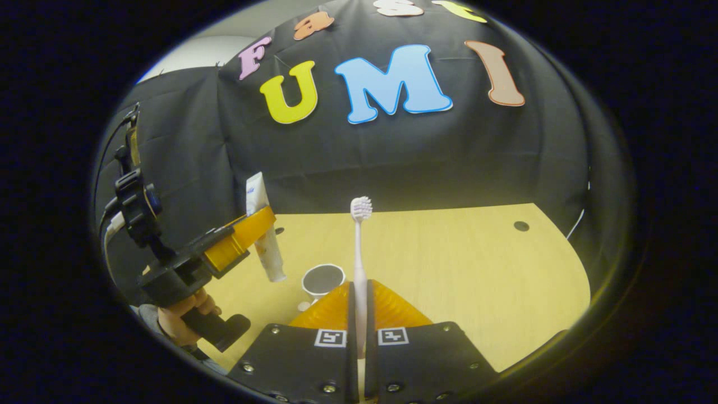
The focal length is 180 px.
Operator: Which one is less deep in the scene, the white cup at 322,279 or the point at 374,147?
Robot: The white cup at 322,279.
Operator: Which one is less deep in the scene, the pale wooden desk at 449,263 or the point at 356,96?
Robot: The pale wooden desk at 449,263.
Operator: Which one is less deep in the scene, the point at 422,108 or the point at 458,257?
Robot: The point at 458,257.
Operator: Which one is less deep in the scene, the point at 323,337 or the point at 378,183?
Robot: The point at 323,337.
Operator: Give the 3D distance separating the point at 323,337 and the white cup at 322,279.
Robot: About 24.9 cm.
